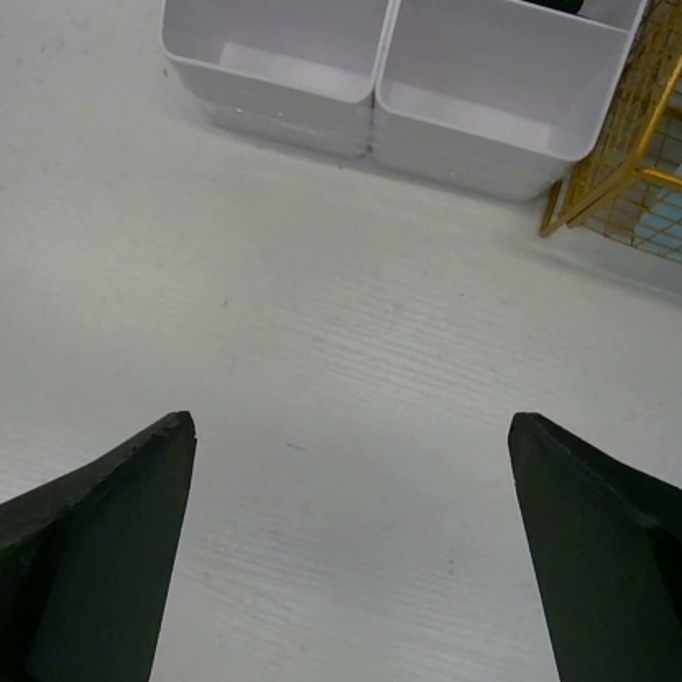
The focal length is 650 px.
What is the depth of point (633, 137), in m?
0.23
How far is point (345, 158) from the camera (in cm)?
33.9
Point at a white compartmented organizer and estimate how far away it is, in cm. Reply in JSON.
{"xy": [349, 45], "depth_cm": 31.2}
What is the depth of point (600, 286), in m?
0.33
